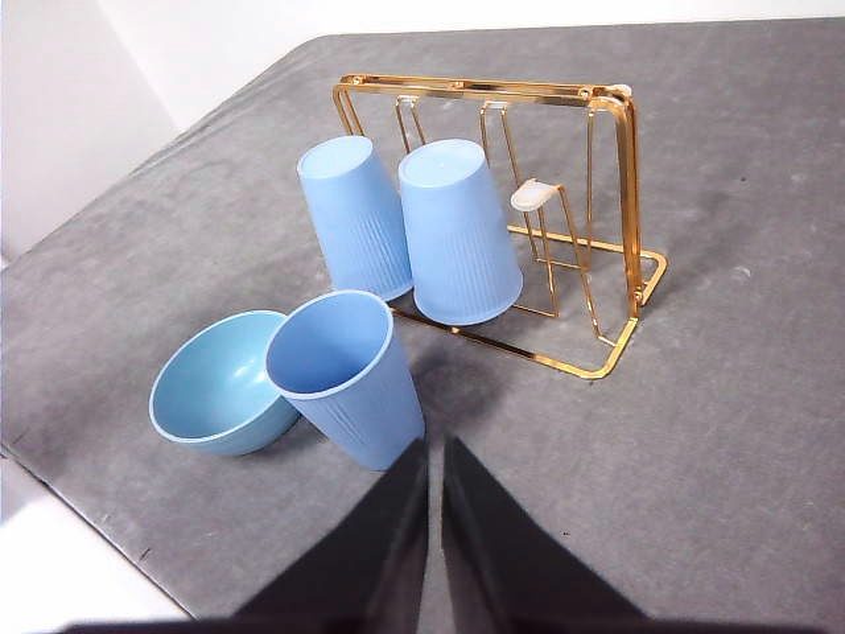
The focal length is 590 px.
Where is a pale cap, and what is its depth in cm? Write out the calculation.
Location: (531, 197)
Opposite edges: (517, 211), (544, 183)
Size in pixels = √((544 − 517)² + (211 − 183)²) = 39 px
Physical size ≈ 2.3 cm
Distance = focal length × physical size / size in pixels = 590 × 2.3 / 39 = 34.8 cm
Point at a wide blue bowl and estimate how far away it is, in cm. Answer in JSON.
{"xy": [218, 383], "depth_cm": 48.2}
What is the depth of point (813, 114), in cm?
52.7
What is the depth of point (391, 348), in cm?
34.2
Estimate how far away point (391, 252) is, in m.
0.438
